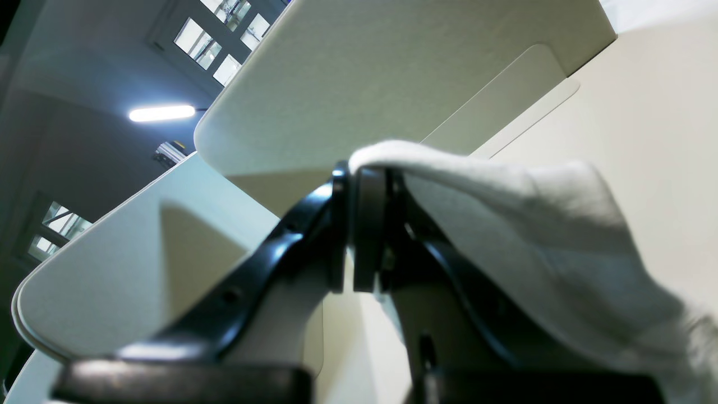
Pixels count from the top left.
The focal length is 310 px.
distance camera to the surface at [143, 30] (centimetres) = 209
farther item, the surface at [191, 270] vs the surface at [441, 331] = surface at [191, 270]
depth to the surface at [244, 346] (centimetres) = 6
depth at the surface at [75, 119] (centimetres) = 232
